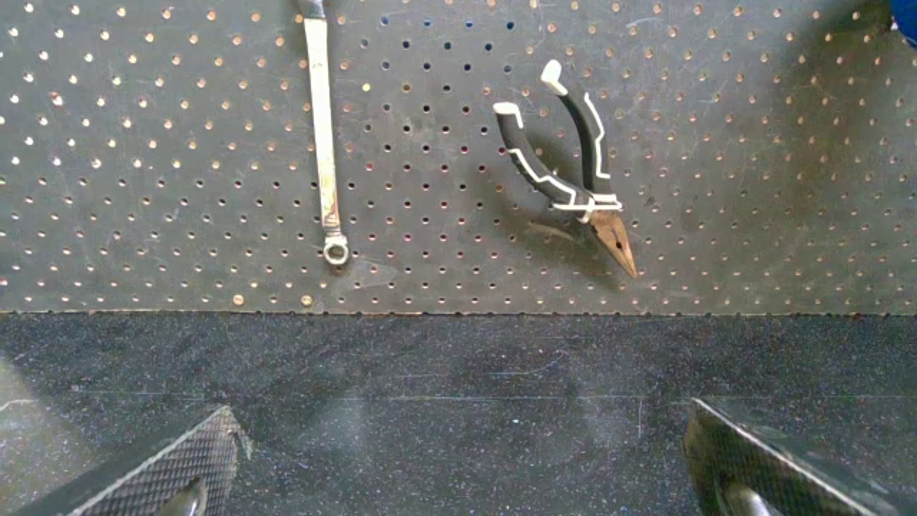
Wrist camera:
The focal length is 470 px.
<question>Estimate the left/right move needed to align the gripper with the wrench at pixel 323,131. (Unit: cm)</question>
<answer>Something like 9.8 centimetres to the left.</answer>
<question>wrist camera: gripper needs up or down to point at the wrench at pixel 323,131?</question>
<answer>Go up to aim at the wrench at pixel 323,131.</answer>
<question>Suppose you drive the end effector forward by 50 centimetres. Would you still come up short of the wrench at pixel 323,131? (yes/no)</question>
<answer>No</answer>
